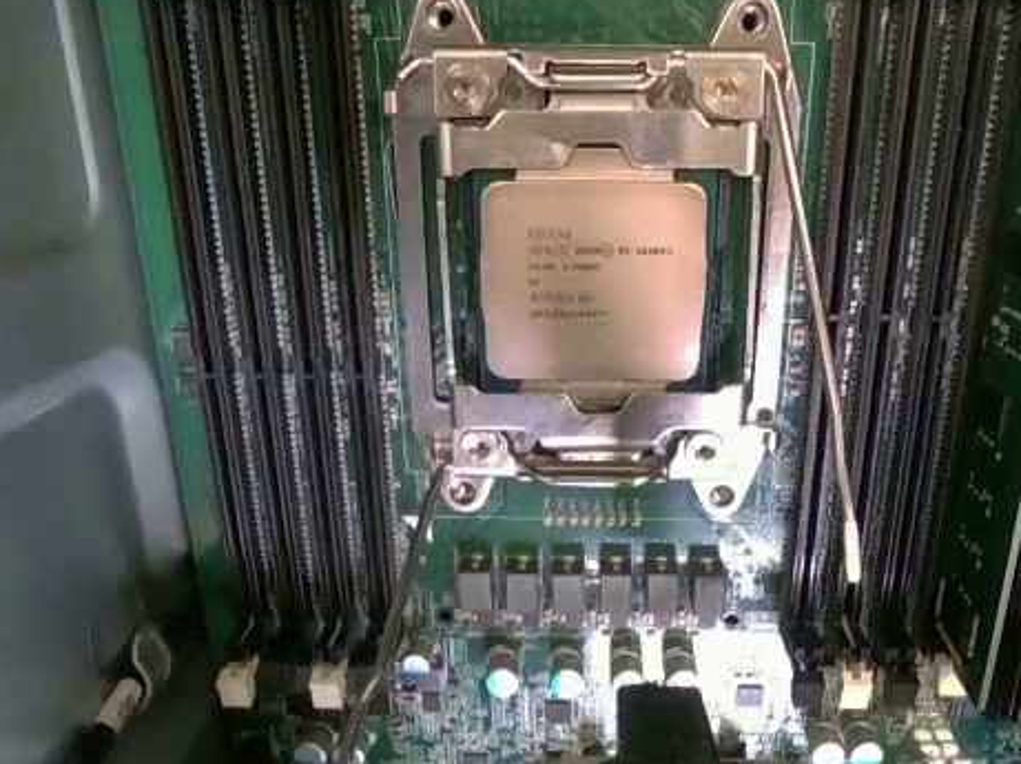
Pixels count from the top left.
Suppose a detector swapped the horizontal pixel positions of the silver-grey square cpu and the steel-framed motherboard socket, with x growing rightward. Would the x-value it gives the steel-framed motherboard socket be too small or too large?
Too large
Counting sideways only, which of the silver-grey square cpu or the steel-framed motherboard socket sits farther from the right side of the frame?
The steel-framed motherboard socket
